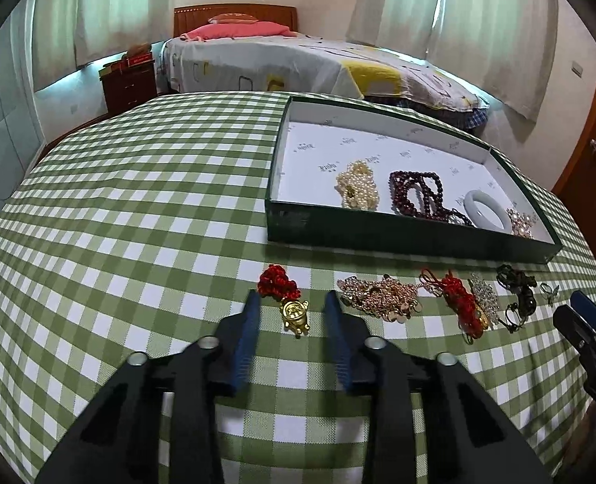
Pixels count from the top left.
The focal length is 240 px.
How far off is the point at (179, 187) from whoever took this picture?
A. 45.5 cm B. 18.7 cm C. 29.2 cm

B

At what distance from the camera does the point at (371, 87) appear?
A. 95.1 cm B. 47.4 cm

B

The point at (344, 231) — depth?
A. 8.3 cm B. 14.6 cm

B

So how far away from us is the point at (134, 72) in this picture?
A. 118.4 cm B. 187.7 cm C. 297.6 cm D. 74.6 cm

A

